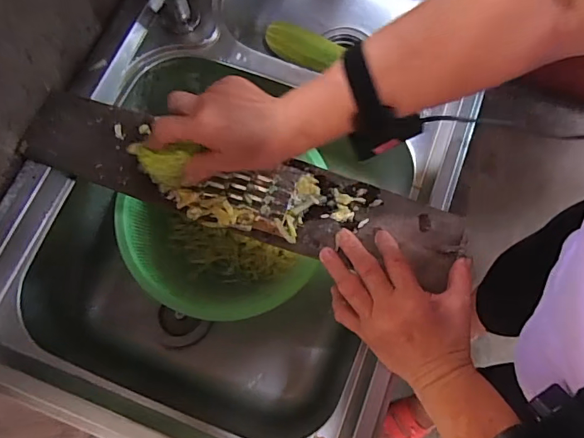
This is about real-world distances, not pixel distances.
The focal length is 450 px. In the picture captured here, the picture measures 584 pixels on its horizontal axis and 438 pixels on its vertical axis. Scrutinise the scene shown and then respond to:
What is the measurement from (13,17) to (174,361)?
42.8cm

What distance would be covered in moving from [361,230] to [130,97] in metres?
0.334

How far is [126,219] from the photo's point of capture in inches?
23.81

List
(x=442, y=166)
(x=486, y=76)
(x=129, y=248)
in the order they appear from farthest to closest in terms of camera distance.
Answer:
(x=129, y=248), (x=442, y=166), (x=486, y=76)

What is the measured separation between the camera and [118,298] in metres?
0.625

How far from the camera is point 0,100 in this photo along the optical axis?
0.448 meters

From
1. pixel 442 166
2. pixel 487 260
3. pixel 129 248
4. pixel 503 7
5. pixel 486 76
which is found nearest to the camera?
pixel 503 7

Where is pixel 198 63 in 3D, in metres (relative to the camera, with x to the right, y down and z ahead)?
(-0.121, -0.201, 0.578)

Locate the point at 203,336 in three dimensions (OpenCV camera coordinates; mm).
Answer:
(-122, 162, 618)

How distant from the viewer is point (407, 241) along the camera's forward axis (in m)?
0.450

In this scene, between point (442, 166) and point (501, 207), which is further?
point (501, 207)

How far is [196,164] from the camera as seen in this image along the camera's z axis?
414 mm

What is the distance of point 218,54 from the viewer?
0.558 metres

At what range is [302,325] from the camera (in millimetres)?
628

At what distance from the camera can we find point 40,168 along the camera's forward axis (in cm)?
49.6

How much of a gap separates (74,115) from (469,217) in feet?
3.594

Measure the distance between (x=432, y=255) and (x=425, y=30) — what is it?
0.705 feet

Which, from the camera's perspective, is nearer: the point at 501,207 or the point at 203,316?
the point at 203,316

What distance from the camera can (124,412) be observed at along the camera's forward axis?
0.432 metres

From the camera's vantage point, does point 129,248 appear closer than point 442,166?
No

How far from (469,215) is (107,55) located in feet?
3.478

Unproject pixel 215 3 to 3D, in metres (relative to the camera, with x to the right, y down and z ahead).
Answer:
(-0.097, -0.277, 0.574)

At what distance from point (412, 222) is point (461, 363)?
14.3 centimetres
